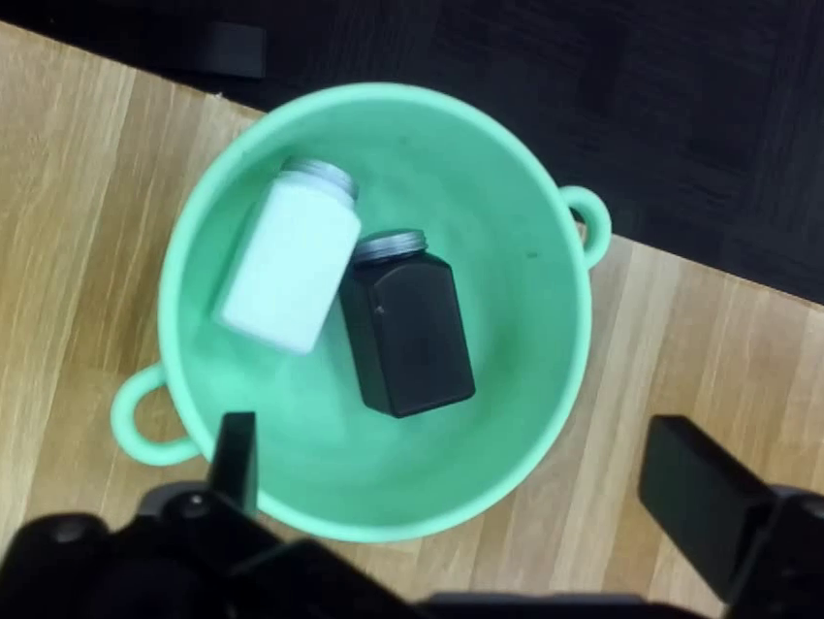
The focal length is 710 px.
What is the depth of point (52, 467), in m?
0.273
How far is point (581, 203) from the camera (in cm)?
27.2
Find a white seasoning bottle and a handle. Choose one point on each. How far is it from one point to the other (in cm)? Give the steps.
White seasoning bottle: pixel (306, 226), depth ≈ 25.1 cm
Handle: pixel (582, 200), depth ≈ 27.2 cm
Gap across the image ≈ 10.6 cm
Depth gap = 27.2 - 25.1 = 2.1 cm
Distance = sqrt(gap across the image^2 + depth gap^2) = sqrt(10.6^2 + 2.1^2) = 10.8 cm
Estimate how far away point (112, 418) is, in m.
0.234
